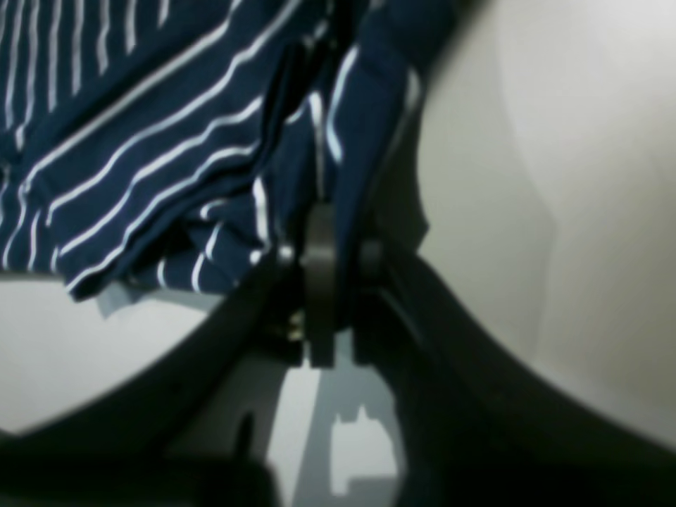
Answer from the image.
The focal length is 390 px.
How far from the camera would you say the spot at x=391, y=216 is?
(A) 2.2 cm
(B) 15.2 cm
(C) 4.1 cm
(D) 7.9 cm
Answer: B
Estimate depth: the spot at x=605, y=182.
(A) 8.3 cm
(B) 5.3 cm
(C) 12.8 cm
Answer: C
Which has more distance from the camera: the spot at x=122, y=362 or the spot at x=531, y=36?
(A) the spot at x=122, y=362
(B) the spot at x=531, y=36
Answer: A
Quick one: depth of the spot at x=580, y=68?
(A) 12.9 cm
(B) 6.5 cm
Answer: A
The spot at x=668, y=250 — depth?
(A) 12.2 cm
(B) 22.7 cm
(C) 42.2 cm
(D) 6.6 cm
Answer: A
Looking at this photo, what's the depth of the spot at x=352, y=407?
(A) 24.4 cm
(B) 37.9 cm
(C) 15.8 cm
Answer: C
